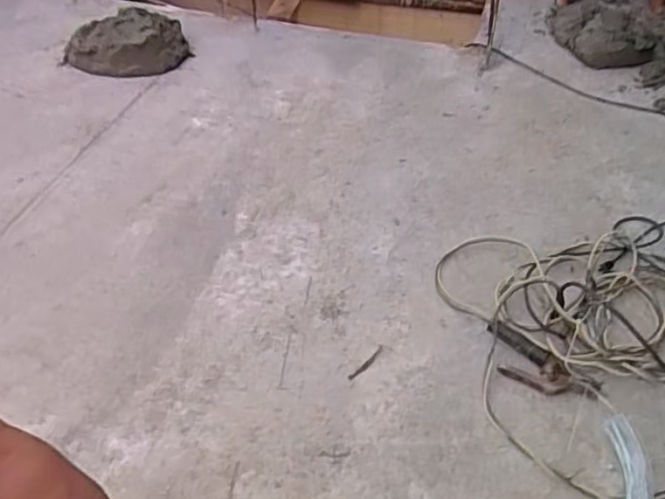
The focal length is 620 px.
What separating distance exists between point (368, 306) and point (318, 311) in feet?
0.345

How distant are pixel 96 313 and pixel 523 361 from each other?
87.5 centimetres

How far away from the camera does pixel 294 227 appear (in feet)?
4.949

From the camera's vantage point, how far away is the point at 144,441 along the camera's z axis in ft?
3.651

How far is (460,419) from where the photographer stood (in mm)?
1107

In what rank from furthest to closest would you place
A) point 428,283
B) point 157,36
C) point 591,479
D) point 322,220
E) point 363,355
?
point 157,36, point 322,220, point 428,283, point 363,355, point 591,479

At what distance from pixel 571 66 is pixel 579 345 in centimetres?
137.1

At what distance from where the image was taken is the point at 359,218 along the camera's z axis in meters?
1.528

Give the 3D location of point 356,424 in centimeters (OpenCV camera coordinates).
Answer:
(4.5, 31.1, 111.4)

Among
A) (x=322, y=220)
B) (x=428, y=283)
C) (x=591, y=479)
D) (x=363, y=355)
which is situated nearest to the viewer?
(x=591, y=479)

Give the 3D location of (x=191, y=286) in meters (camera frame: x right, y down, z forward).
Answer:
(-0.301, 0.080, 1.395)

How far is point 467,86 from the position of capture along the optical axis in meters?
2.013

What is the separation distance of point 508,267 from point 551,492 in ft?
1.725

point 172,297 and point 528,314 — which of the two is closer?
point 528,314

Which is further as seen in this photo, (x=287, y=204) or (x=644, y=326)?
(x=287, y=204)

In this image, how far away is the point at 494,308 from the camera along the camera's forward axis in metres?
1.248

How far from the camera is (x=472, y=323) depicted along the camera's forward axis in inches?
50.07

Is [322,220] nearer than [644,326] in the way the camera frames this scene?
No

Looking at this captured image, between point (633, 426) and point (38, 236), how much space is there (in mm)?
1365

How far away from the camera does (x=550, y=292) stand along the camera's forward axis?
1248 millimetres

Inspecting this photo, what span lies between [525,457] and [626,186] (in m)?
0.918

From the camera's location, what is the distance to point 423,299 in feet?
4.345

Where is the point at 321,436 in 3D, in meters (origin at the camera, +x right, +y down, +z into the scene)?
(-0.018, 0.328, 1.105)
